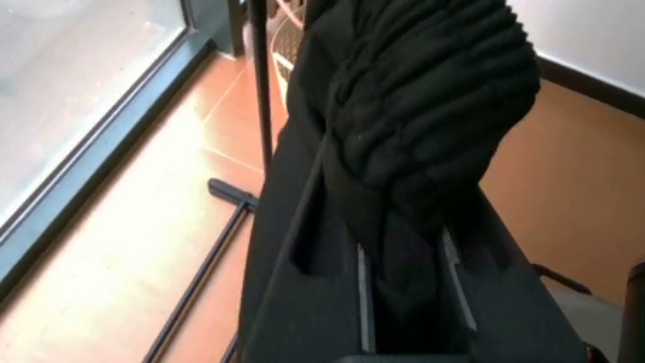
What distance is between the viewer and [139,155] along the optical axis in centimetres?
133.6

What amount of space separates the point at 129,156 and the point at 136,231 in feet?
0.75

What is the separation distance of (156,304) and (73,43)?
26.40 inches

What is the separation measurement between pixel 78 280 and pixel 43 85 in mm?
473

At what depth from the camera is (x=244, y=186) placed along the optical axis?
135.0 cm

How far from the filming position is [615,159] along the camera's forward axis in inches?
58.77

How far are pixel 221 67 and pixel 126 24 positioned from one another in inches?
12.91

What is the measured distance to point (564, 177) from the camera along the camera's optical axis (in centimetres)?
145.9

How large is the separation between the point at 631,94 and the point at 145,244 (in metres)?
1.61

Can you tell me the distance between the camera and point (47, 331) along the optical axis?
1.12 metres

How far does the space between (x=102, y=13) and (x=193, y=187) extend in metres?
0.51

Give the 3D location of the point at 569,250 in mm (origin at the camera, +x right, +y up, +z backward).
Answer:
(741, -207, -1344)

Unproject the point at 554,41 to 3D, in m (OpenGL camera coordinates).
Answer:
(0.812, 0.488, -1.527)

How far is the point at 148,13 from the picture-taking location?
132.6 centimetres

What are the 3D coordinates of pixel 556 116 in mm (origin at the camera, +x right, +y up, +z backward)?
(833, 230, -1573)

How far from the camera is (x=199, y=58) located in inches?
59.08

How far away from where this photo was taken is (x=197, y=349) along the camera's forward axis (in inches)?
45.82

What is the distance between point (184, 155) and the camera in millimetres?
1358
